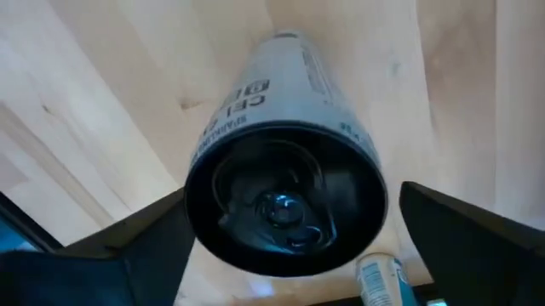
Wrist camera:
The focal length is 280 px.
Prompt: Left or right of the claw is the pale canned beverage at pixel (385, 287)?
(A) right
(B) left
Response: A

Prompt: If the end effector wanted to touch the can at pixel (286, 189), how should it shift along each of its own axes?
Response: left by 6 mm, then up by 16 mm, then back by 22 mm

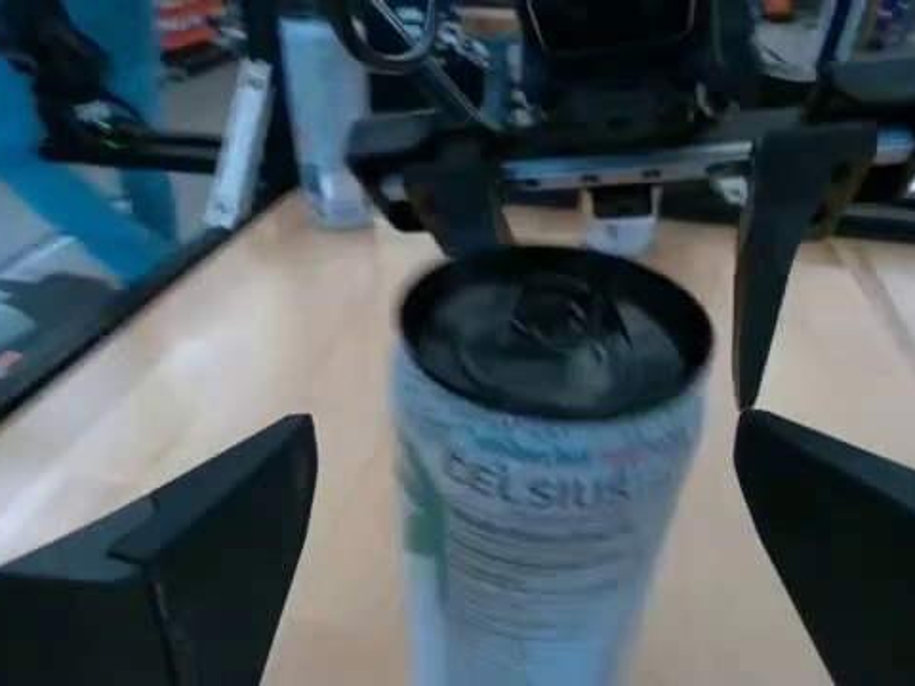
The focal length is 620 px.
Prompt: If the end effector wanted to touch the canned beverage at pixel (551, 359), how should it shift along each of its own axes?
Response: right by 8 mm, then up by 7 mm, then forward by 24 mm

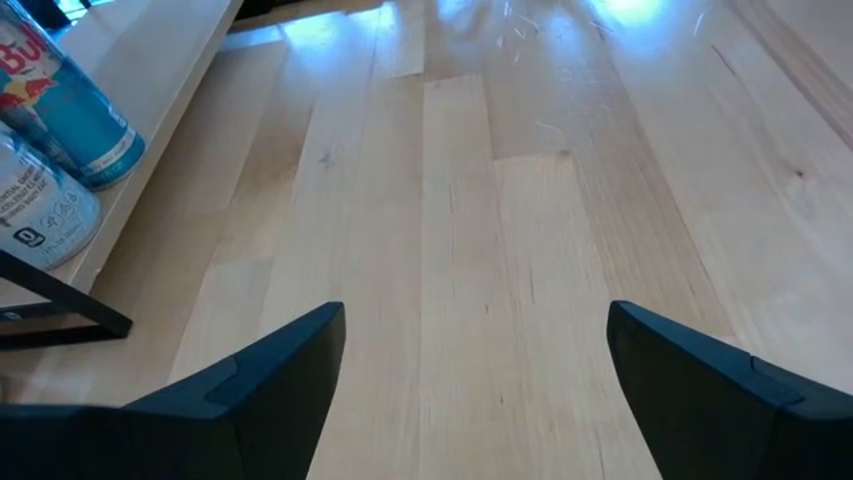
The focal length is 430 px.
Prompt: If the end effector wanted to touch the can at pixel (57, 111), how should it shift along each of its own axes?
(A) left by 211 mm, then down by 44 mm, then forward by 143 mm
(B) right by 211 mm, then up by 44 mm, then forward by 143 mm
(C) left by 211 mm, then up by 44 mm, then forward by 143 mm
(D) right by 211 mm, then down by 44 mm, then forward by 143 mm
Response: C

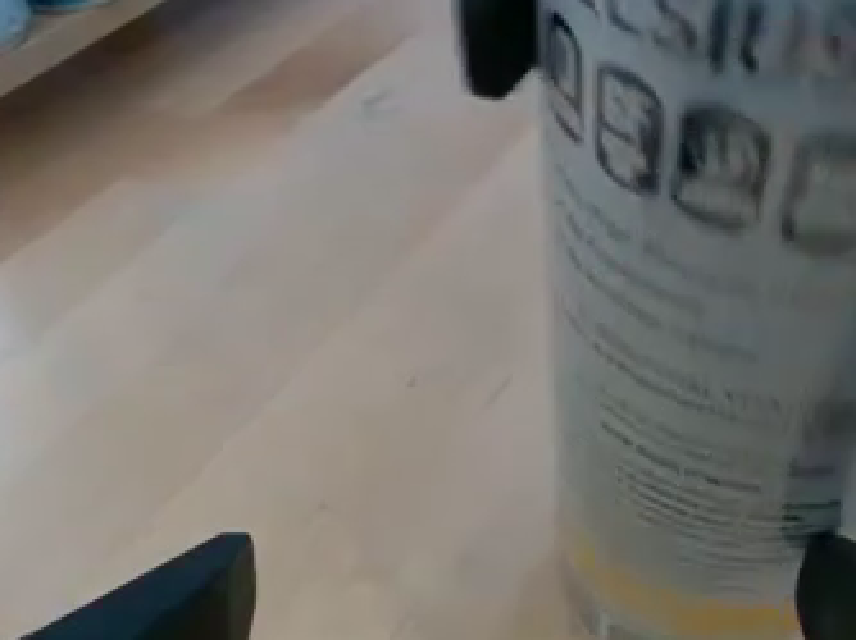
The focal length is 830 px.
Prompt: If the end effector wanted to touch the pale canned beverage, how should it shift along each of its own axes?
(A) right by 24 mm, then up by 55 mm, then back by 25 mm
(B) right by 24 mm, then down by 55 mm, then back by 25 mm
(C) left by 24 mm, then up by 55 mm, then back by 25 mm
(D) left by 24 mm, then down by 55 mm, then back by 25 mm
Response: A

